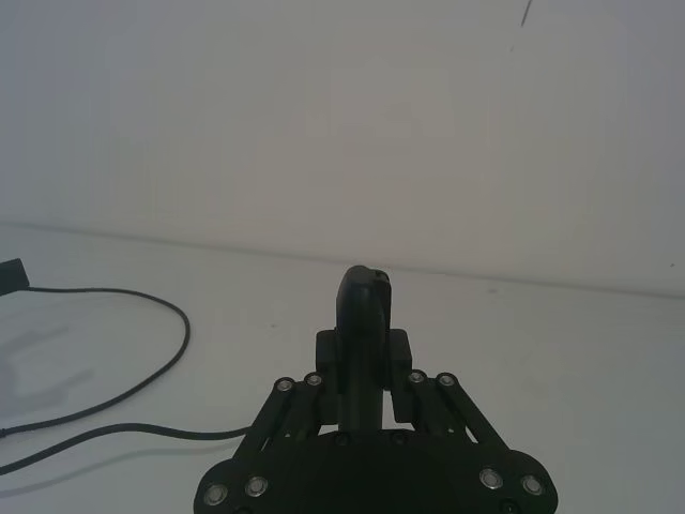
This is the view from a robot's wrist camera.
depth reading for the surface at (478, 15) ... 0.466 m.
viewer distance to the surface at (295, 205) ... 0.607 m.
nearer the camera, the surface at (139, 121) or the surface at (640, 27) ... The surface at (640, 27).
